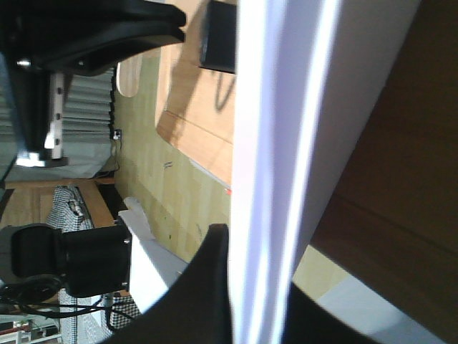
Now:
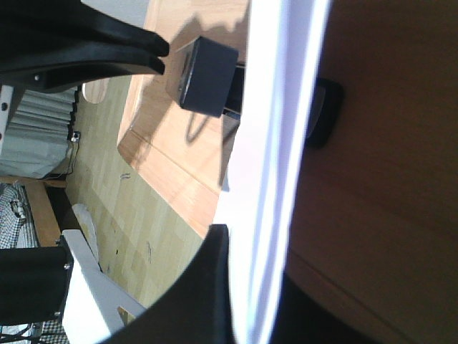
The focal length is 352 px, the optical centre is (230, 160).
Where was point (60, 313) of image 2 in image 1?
[126, 283]
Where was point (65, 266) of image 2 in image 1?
[125, 241]
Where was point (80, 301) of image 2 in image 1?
[143, 270]
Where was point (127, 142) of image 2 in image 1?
[163, 122]
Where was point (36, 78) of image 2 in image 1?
[80, 63]
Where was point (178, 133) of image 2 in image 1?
[208, 104]
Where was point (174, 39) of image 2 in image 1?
[193, 18]
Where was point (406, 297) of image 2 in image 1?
[420, 204]
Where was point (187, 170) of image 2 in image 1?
[219, 136]
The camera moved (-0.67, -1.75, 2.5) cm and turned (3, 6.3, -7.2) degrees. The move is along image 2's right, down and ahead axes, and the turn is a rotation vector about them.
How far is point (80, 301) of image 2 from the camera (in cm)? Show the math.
Match in image 1: (143, 270)
Lens distortion: small
With the camera's turn undone = (143, 270) rotated by (-3, -6.3, 7.2) degrees = (83, 280)
Disparity in y = 280 - 301 = -21 px
Pixels from centre = 280 - 160 = 120 px
Depth = (focal length * move down - pixels from centre * move ahead) / disparity = (352 * (-1.75) - 120 * 2.5) / (-21) = (-616 - 300) / (-21) = -916 / (-21) = 43.6 cm
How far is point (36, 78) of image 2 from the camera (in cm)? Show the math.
Match in image 1: (80, 63)
Lens distortion: small
With the camera's turn undone = (80, 63) rotated by (-3, -6.3, 7.2) degrees = (48, 57)
Disparity in y = 57 - 78 = -21 px
Pixels from centre = 57 - 160 = -103 px
Depth = (focal length * move down - pixels from centre * move ahead) / disparity = (352 * (-1.75) - (-103) * 2.5) / (-21) = (-616 - (-257.5)) / (-21) = -358.5 / (-21) = 17.1 cm
